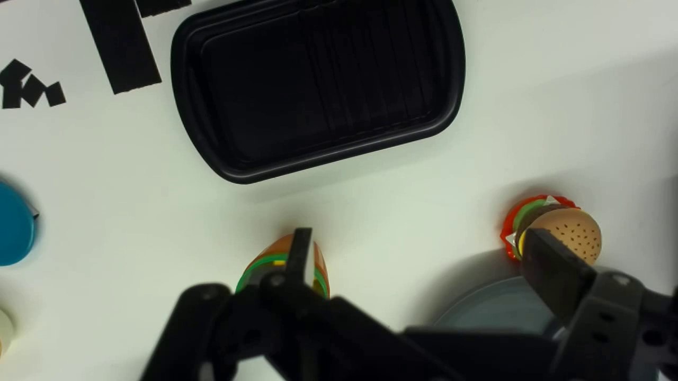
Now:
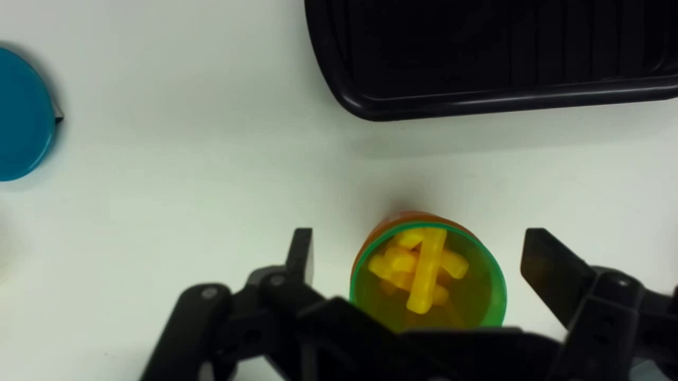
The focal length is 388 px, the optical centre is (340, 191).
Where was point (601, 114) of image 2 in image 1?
[406, 145]
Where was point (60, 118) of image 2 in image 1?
[37, 215]
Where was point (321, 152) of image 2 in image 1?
[223, 204]
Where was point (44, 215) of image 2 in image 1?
[43, 282]
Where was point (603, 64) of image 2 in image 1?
[396, 114]
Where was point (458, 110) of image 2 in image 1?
[300, 167]
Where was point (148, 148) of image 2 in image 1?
[103, 224]
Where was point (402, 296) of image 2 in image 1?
hidden
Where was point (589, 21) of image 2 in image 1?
[380, 87]
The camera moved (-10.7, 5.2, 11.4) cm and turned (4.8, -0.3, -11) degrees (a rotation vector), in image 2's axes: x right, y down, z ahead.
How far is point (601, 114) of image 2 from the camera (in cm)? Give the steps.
Same point in image 1: (406, 145)
Lens distortion: small
Without the rotation = (406, 145) rotated by (-4.8, 0.3, 11) degrees = (412, 191)
Disparity in x = 412 − 601 = -189 px
Pixels from centre = 412 − 340 = 72 px
Depth = (focal length × move right − pixels from centre × move ahead) ÷ disparity = (388 × (-10.7) − 72 × 11.4) ÷ (-189) = (-4151.6 − 820.8) ÷ (-189) = -4972.4 ÷ (-189) = 26.3 cm
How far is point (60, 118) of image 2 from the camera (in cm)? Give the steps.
Same point in image 1: (37, 215)
Lens distortion: small
Without the rotation = (37, 215) rotated by (-4.8, 0.3, 11) degrees = (37, 189)
Disparity in y = 189 − 118 = 71 px
Pixels from centre = 189 − 191 = -2 px
Depth = (focal length × move down − pixels from centre × move ahead) ÷ disparity = (388 × 5.2 − (-2) × 11.4) ÷ 71 = (2017.6 − (-22.8)) ÷ 71 = 2040.4 ÷ 71 = 28.7 cm
